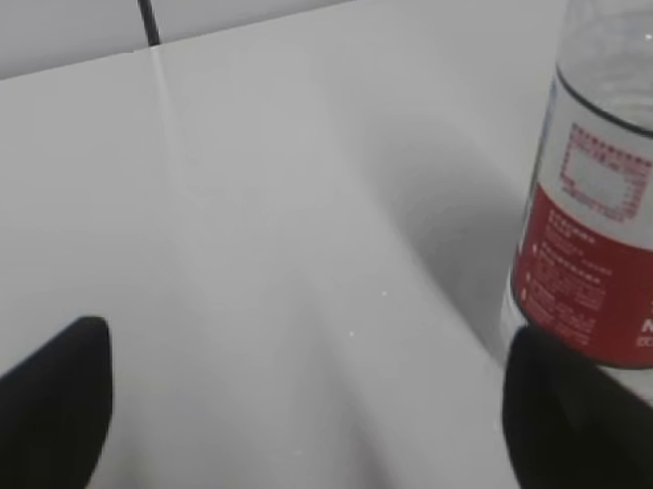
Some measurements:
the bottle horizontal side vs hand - Right.
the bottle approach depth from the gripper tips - 54 millimeters.
